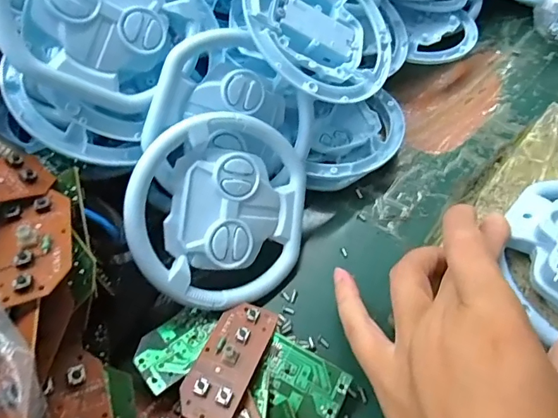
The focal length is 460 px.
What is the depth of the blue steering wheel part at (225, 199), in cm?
25.4
